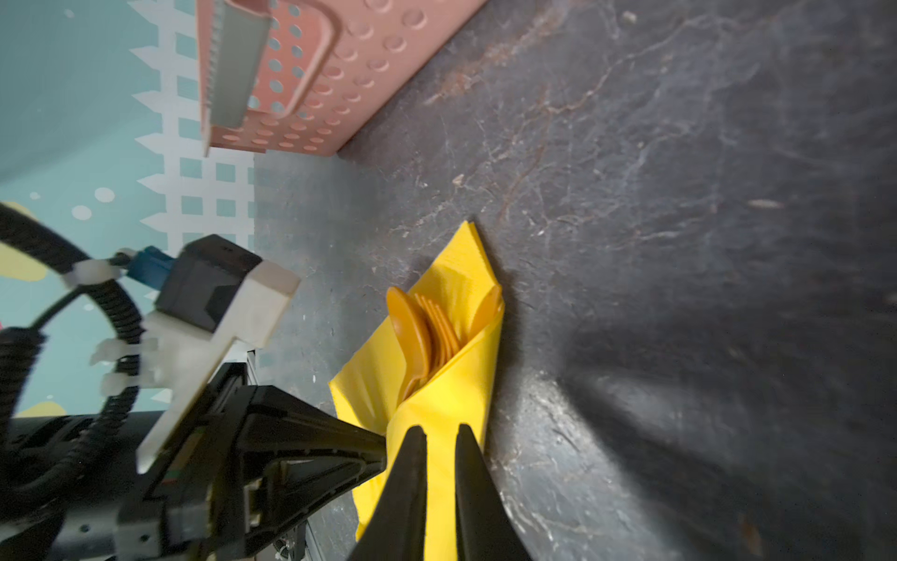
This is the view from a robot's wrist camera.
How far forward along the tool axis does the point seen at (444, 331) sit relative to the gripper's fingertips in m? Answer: 0.048 meters
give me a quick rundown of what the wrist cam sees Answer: A robot arm with a black gripper is reaching in over a dark, marbled surface, where a yellow cloth or napkin is folded around some orange utensil-like pieces. A pink perforated plastic basket sits at the top. The backdrop on the left is light blue with a white picket fence design.
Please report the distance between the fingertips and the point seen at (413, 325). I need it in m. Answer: 0.055 meters
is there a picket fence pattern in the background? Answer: Yes, a white one on the light blue backdrop at the left.
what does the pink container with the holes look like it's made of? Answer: Looks like plastic.
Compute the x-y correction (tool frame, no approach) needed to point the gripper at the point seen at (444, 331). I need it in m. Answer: 0.003 meters to the right; 0.004 meters up
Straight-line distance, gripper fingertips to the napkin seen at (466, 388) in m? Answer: 0.032 meters
